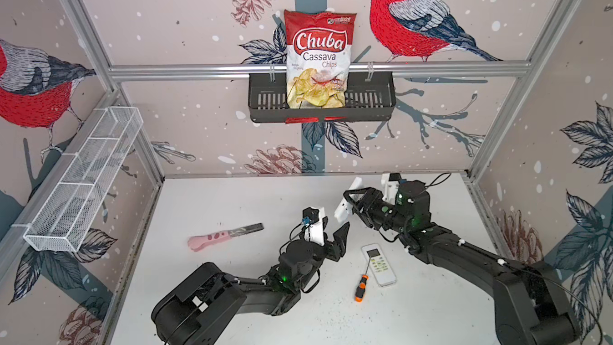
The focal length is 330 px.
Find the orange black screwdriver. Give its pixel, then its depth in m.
(359, 293), 0.915 m
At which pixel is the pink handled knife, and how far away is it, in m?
(202, 241), 1.023 m
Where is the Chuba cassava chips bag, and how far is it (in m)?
(319, 44), 0.841 m
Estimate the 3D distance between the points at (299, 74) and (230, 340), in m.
0.717
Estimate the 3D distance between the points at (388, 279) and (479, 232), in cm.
38.1
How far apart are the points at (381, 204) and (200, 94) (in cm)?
65.6
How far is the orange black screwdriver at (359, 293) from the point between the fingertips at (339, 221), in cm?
22.0
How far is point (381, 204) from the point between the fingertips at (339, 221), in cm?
12.0
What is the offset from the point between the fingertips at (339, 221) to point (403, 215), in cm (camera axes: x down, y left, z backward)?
-2.1, -12.7, 12.6
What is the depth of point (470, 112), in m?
1.081
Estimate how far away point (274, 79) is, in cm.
94.1
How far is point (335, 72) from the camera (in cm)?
87.7
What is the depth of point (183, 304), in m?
0.508
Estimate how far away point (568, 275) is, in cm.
84.1
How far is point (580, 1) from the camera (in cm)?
80.1
